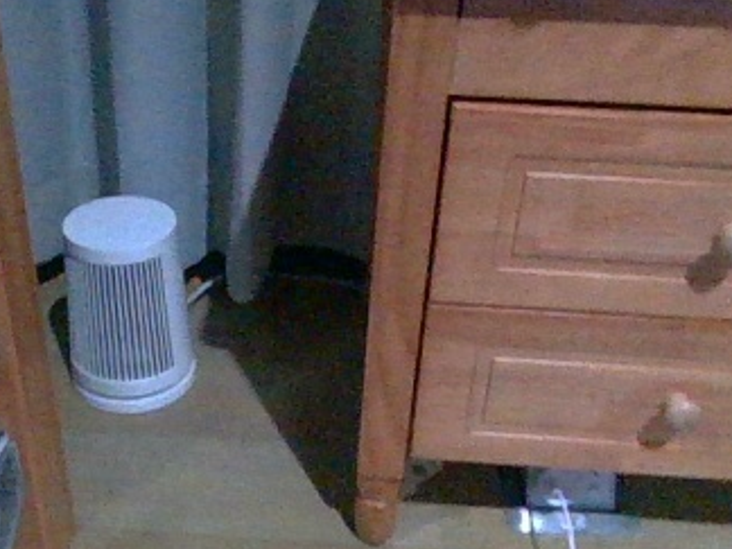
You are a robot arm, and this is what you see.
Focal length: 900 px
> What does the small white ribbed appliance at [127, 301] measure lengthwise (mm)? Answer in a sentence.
The real-world length of the small white ribbed appliance at [127, 301] comes to approximately 220 mm.
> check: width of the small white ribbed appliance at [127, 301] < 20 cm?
Yep
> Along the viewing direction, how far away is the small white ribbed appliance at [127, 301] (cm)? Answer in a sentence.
The camera sees the small white ribbed appliance at [127, 301] at a depth of 86.7 cm.
